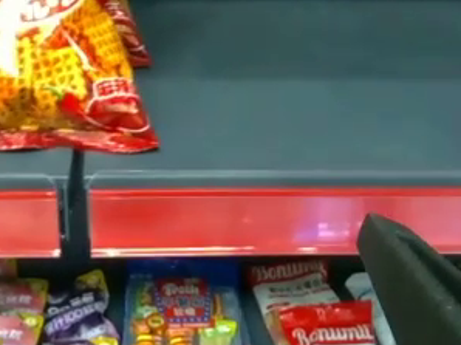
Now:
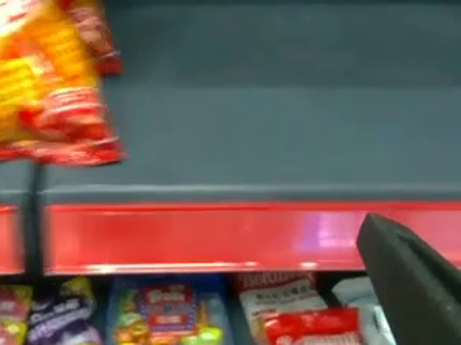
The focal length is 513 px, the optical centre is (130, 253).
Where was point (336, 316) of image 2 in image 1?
[349, 309]
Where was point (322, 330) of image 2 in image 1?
[335, 322]
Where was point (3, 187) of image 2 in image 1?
[44, 173]
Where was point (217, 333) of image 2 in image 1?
[232, 325]
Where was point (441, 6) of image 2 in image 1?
[457, 3]
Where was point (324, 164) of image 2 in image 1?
[353, 152]
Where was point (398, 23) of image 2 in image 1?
[416, 19]
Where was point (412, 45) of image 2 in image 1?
[431, 40]
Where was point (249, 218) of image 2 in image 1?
[284, 203]
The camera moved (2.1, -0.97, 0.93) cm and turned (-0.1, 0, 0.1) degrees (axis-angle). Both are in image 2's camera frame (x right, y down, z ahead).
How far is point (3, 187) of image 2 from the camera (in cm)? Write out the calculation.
In image 1: (44, 173)
Lens distortion: small
Without the rotation = (44, 173) rotated by (0.1, 0, -0.1) degrees = (44, 172)
Parallax in x = 44 - 3 = 41 px
Pixels from centre = 44 - 130 = -86 px
Depth = (focal length * move right - pixels from centre * move ahead) / parallax = (513 * 2.1 - (-86) * 0.93) / 41 = (1077.3 - (-79.98)) / 41 = 1157.28 / 41 = 28.2 cm
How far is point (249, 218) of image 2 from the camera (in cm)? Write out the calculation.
In image 1: (284, 203)
Lens distortion: small
Without the rotation = (284, 203) rotated by (0.1, 0, -0.1) degrees = (284, 202)
Parallax in x = 284 - 249 = 35 px
Pixels from centre = 284 - 130 = 154 px
Depth = (focal length * move right - pixels from centre * move ahead) / parallax = (513 * 2.1 - 154 * 0.93) / 35 = (1077.3 - 143.22) / 35 = 934.08 / 35 = 26.7 cm
